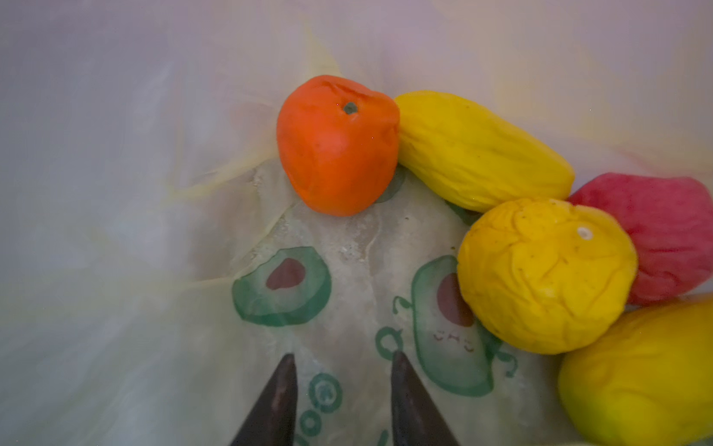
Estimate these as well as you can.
Comparing the spot at 517,103 and the spot at 30,258, the more distant object is the spot at 517,103.
Seen from the camera, the spot at 433,184 lies at a depth of 0.185 meters.
The segment joining the spot at 287,108 and the spot at 436,390 has a length of 0.155 meters.
The depth of the spot at 287,108 is 0.151 meters.
The camera sees the spot at 169,283 at a depth of 0.158 meters.
The distance from the camera to the spot at 381,322 is 0.163 meters.
From the lens, the spot at 436,390 is about 0.150 meters away.
